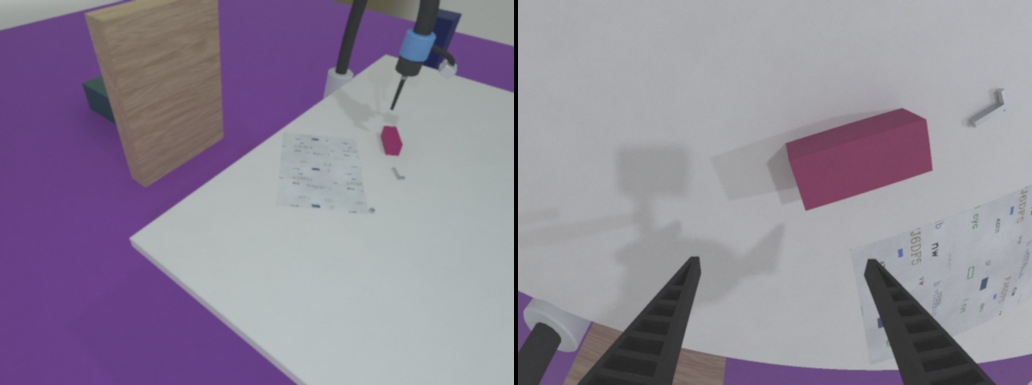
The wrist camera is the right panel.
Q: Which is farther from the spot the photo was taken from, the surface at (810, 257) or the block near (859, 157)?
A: surface at (810, 257)
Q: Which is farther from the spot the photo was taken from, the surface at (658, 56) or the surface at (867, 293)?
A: surface at (867, 293)
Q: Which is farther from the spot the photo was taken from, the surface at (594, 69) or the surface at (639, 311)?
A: surface at (639, 311)
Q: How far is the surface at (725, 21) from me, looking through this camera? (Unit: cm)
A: 17.1
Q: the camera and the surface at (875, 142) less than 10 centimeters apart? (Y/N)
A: N
